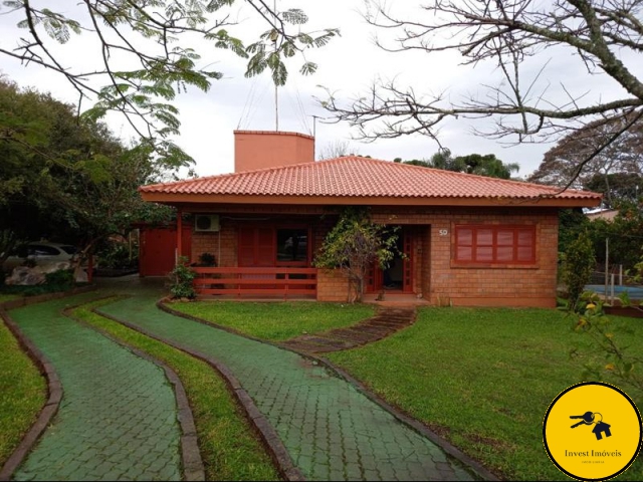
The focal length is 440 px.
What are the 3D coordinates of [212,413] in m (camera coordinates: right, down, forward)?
(-1.06, 1.67, 4.29)

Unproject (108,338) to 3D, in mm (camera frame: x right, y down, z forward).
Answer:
(-3694, 1695, 7652)

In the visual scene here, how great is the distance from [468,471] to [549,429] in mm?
794

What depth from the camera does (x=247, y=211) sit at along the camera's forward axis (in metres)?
12.8

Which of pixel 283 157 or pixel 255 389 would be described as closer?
pixel 255 389

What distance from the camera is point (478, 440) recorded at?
372 centimetres

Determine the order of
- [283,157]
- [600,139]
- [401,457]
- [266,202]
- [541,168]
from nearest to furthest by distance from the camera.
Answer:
[401,457]
[600,139]
[266,202]
[283,157]
[541,168]

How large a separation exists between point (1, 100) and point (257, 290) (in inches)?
322

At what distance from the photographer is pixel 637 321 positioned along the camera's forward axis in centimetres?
1065

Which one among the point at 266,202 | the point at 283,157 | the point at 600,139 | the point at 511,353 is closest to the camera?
the point at 600,139

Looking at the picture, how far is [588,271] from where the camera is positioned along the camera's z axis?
11.7 metres

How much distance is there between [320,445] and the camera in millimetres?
3621

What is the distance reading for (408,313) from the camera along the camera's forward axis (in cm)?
1062

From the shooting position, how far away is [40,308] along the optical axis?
35.6ft

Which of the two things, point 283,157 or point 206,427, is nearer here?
point 206,427

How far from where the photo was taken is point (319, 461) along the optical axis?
11.0ft

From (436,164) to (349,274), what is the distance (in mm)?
17111

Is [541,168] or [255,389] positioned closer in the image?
[255,389]

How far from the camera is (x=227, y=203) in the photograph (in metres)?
12.1

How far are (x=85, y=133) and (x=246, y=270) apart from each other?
7505 mm

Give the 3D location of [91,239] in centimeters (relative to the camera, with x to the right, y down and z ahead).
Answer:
(-760, -5, 1465)

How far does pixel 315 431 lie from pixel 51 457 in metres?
2.09

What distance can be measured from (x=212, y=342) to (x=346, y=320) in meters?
3.17
